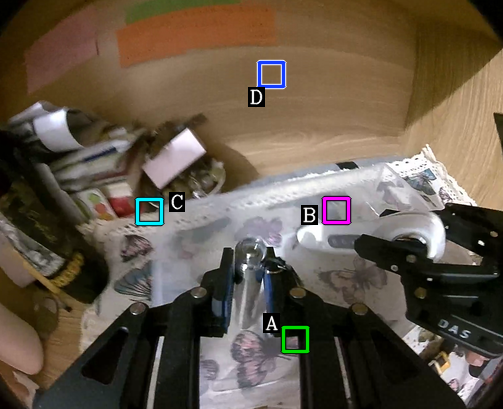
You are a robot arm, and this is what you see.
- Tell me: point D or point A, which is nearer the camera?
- Point A.
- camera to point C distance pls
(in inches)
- 8.8 inches.
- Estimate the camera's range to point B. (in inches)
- 10.0 inches.
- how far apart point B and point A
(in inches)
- 6.7 inches.
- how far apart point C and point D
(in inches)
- 9.5 inches.
